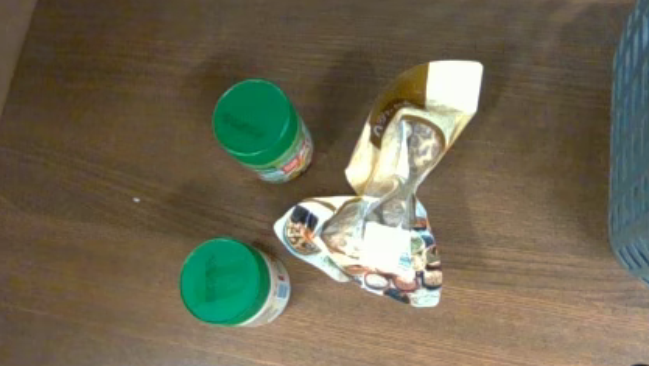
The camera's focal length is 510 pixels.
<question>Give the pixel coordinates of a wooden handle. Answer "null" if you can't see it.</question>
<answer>null</answer>
